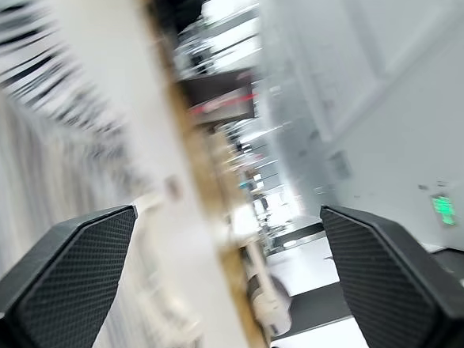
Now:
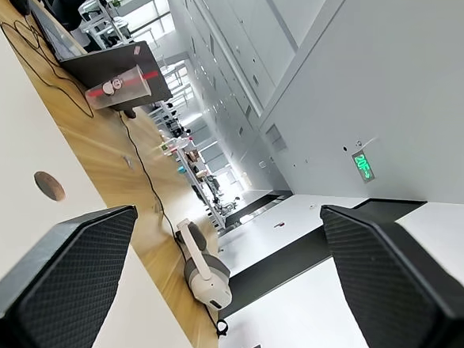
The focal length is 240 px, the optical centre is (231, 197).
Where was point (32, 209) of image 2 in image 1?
[162, 209]
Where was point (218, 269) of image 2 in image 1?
[281, 292]
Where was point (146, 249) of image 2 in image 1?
[222, 259]
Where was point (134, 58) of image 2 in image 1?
[235, 82]
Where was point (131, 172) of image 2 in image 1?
[212, 183]
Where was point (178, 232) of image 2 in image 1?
[243, 248]
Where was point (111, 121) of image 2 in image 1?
[199, 135]
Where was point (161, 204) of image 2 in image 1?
[229, 217]
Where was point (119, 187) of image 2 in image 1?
[206, 196]
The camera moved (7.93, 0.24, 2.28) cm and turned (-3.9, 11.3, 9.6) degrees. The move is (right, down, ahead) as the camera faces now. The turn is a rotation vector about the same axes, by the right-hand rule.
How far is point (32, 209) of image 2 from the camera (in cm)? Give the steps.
In image 1: (162, 209)
Lens distortion: small
With the camera's turn undone = (162, 209) rotated by (3.9, -11.3, -9.6) degrees = (109, 209)
Disparity in x = 109 − 32 = 77 px
Pixels from centre = 109 − 231 = -122 px
Depth = (focal length × move right − pixels from centre × move ahead) / disparity = (240 × 7.93 − (-122) × 2.28) / 77 = (1903.2 − (-278.16)) / 77 = 2181.36 / 77 = 28.3 cm
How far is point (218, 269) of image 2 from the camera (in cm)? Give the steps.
In image 1: (281, 292)
Lens distortion: small
With the camera's turn undone = (281, 292) rotated by (3.9, -11.3, -9.6) degrees = (246, 266)
Disparity in x = 246 − 218 = 28 px
Pixels from centre = 246 − 231 = 15 px
Depth = (focal length × move right − pixels from centre × move ahead) / disparity = (240 × 7.93 − 15 × 2.28) / 28 = (1903.2 − 34.2) / 28 = 1869 / 28 = 66.8 cm
